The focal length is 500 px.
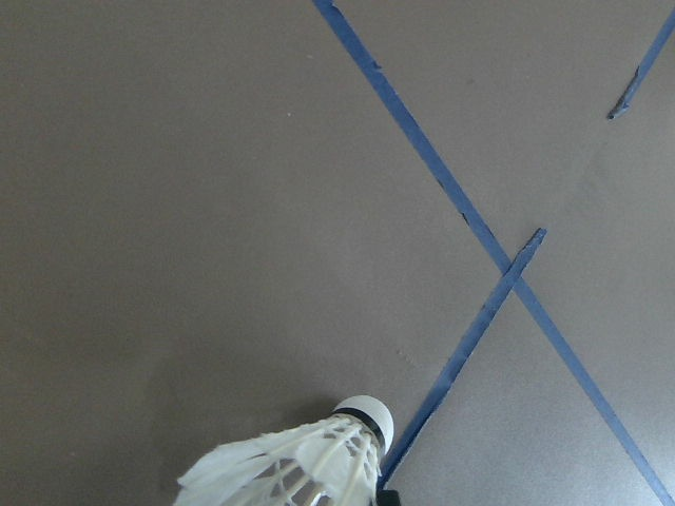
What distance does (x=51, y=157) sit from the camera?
6.82 inches

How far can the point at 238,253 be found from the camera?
8.20 inches

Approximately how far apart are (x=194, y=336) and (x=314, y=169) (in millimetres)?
91

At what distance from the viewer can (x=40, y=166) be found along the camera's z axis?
6.76 inches

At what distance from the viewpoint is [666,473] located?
394mm

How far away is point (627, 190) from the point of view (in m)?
0.367

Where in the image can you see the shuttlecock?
(306, 464)

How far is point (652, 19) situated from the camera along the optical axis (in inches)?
15.88

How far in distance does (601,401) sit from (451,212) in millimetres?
192

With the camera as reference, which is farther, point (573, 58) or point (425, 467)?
point (573, 58)

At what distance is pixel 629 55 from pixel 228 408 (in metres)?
0.388

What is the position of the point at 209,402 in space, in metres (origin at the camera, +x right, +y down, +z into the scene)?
(-0.052, 0.057, 0.204)

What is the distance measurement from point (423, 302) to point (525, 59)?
0.559 ft

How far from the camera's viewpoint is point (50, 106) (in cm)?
17.3

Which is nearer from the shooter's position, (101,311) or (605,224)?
(101,311)

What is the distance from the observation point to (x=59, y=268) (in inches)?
6.89

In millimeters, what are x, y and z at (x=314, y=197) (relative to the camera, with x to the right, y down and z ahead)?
(-10, -30, 228)

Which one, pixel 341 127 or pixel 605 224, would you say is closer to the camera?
pixel 341 127
